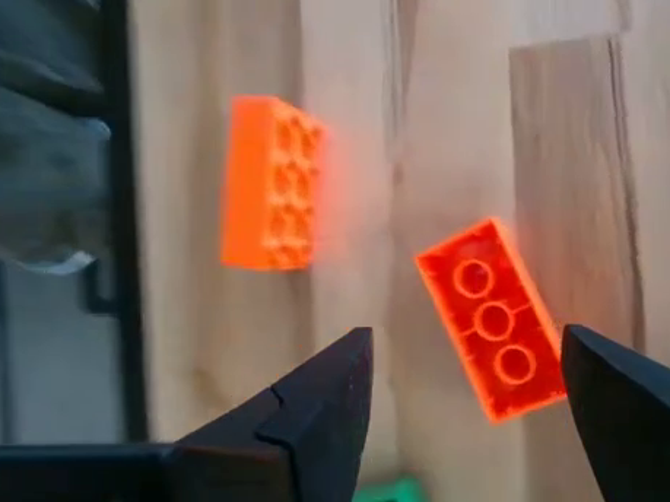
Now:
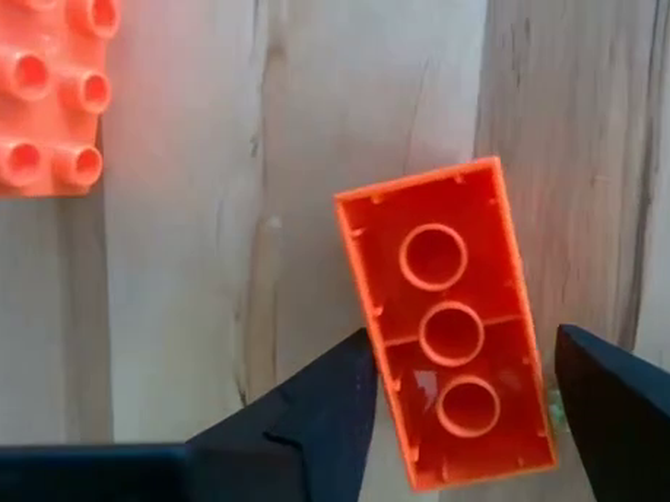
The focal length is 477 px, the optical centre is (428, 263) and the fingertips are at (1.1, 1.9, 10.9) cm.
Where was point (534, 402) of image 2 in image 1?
[553, 355]
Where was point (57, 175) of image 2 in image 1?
[295, 257]
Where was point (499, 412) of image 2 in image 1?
[534, 365]
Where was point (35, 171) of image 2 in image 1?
[286, 256]
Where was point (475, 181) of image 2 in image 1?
[486, 233]
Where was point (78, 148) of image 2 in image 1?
[304, 243]
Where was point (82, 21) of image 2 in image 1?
[304, 178]
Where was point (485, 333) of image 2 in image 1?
[514, 318]
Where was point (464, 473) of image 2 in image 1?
[519, 406]
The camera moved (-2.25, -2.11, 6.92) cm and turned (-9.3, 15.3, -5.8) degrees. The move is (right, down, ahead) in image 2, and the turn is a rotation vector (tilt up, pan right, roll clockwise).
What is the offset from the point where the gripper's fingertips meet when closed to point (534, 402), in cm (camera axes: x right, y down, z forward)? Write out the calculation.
Match in image 1: (553, 355)
Lens distortion: small
With the camera's turn undone = (553, 355) rotated by (9.3, -15.3, 5.8) degrees = (416, 280)
Disparity in y = 280 - 402 = -122 px
Pixels from centre = 280 - 263 = 17 px
Depth = (focal length · move down - pixels from centre · move ahead) / disparity = (477 · (-2.11) - 17 · 6.92) / (-122) = (-1006.47 - 117.64) / (-122) = -1124.11 / (-122) = 9.2 cm
Right of the camera = (x - centre x) · depth / focal length = (534 - 428) · 9.2 / 477 = 2.0 cm
Down from the camera = (y - centre y) · depth / focal length = (402 - 263) · 9.2 / 477 = 2.7 cm
From the fingertips = (right, down, depth) - fingertips = (2.0, 2.7, 9.2) - (1.1, 1.9, 10.9) = (0.9, 0.8, -1.7) cm
Would closing now pinch that exact spot? yes
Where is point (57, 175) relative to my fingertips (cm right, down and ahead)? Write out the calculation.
Match in image 1: (295, 257)
Lens distortion: small
With the camera's turn undone = (295, 257) rotated by (9.3, -15.3, 5.8) degrees = (144, 150)
Disparity in x = 144 - 57 = 87 px
Pixels from centre = 144 - 428 = -284 px
Depth = (focal length · move right - pixels from centre · move ahead) / disparity = (477 · (-2.25) - (-284) · 6.92) / 87 = (-1073.25 - (-1965.28)) / 87 = 892.03 / 87 = 10.3 cm
Right of the camera = (x - centre x) · depth / focal length = (57 - 428) · 10.3 / 477 = -8.0 cm
Down from the camera = (y - centre y) · depth / focal length = (175 - 263) · 10.3 / 477 = -1.9 cm
From the fingertips = (right, down, depth) - fingertips = (-8.0, -1.9, 10.3) - (1.1, 1.9, 10.9) = (-9.1, -3.8, -0.6) cm
Would closing now pinch that exact spot? no
